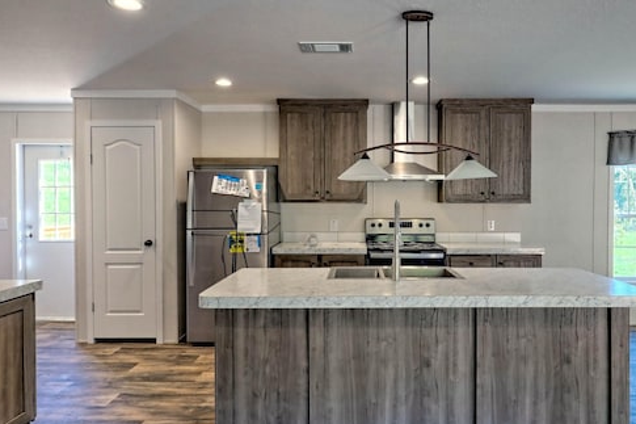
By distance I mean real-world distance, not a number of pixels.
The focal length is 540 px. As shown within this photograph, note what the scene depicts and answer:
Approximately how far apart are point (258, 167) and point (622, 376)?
3.89m

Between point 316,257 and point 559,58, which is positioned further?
point 316,257

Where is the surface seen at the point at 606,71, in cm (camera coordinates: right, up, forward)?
(228, 111, 416)

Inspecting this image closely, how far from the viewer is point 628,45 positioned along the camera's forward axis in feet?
11.3

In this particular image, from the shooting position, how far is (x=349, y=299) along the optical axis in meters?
2.45

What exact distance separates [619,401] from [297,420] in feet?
5.28

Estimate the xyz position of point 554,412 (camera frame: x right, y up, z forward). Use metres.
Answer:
(1.18, -1.00, 2.60)

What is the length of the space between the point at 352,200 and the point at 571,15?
2905mm

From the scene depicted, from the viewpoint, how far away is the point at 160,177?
5052 millimetres

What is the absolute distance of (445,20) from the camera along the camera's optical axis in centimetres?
300

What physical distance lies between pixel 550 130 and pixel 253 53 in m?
3.43

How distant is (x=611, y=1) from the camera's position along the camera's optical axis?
2.71 meters

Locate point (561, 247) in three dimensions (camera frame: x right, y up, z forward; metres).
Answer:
(2.60, -0.38, 5.58)

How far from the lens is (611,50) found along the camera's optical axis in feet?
11.7

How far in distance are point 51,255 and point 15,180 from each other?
88cm

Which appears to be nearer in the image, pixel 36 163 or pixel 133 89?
pixel 133 89

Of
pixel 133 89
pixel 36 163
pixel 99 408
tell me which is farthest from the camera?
pixel 36 163

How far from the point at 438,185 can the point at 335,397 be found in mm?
3313

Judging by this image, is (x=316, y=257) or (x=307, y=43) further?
(x=316, y=257)

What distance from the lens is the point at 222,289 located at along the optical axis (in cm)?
268

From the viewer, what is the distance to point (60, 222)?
5.97 m

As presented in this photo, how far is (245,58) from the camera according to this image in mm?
3925

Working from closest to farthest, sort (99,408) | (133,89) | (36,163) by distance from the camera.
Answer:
(99,408), (133,89), (36,163)
